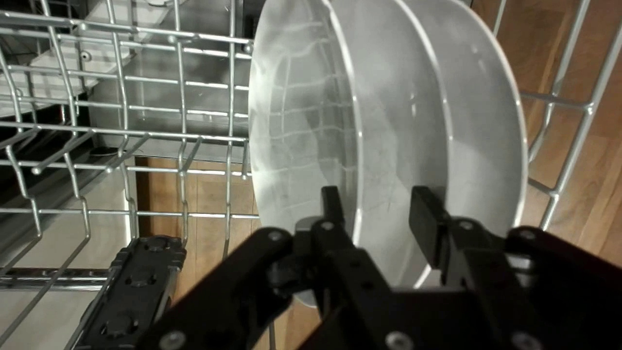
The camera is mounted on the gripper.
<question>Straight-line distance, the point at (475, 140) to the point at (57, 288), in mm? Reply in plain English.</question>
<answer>From the point at (475, 140) to the point at (57, 288) it is 334mm.</answer>
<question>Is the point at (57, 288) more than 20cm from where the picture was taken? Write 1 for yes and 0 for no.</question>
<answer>1</answer>
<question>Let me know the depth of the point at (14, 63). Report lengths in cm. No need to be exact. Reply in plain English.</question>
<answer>The range from the camera to the point at (14, 63) is 29cm.</answer>
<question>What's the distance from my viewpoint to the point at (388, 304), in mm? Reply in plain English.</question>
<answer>The point at (388, 304) sits 80mm from the camera.</answer>
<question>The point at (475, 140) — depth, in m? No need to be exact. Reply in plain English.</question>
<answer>The point at (475, 140) appears at a camera distance of 0.16m.</answer>
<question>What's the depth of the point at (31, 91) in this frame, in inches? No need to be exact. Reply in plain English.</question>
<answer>In this image, the depth of the point at (31, 91) is roughly 12in.</answer>
